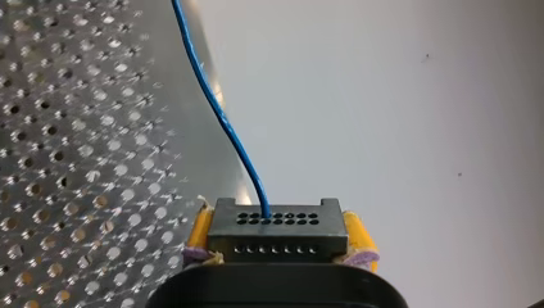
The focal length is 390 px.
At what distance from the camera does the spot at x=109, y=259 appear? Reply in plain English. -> The camera is 28.8 cm from the spot at x=109, y=259.
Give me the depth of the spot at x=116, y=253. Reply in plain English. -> 29.0 cm from the camera.
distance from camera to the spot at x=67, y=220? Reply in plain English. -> 28.2 cm.
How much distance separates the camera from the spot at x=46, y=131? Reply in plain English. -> It's about 28.5 cm away.
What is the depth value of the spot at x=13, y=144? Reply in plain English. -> That's 27.6 cm.
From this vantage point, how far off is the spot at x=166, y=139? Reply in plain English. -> Depth: 31.2 cm.
